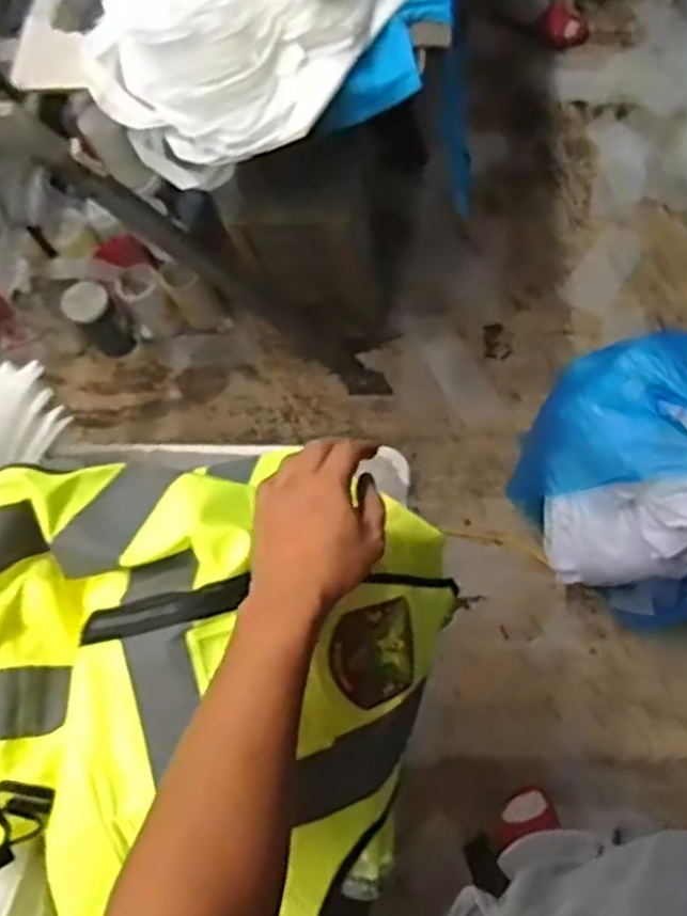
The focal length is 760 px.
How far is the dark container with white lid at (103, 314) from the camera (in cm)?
173.2
